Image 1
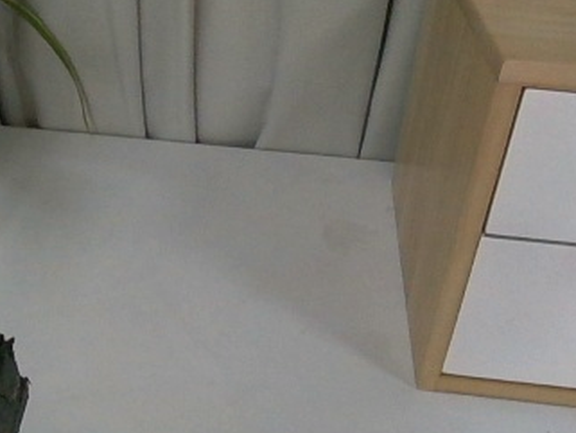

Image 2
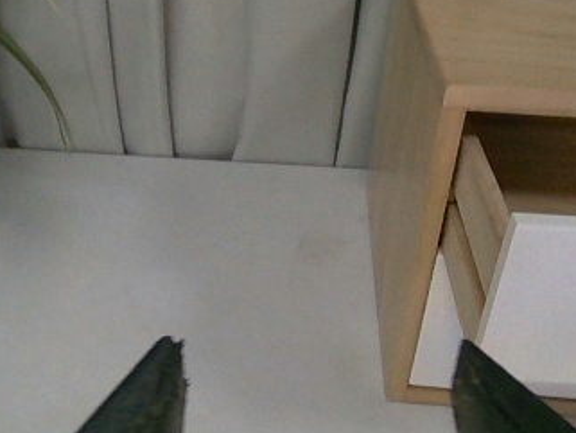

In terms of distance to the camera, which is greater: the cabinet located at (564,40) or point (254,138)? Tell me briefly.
I think point (254,138).

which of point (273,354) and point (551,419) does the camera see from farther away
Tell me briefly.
Probably point (273,354).

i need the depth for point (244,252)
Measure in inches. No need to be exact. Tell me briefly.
Point (244,252) sits about 23 inches away.

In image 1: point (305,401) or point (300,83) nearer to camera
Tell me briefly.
That would be point (305,401).

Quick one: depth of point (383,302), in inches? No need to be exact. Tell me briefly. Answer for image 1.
Looks like 20 inches.

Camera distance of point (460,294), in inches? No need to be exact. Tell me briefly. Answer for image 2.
14 inches, roughly.

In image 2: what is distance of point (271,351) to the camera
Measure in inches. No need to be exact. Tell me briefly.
Roughly 19 inches.

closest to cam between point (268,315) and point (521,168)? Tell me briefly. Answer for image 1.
Point (521,168) is in front.

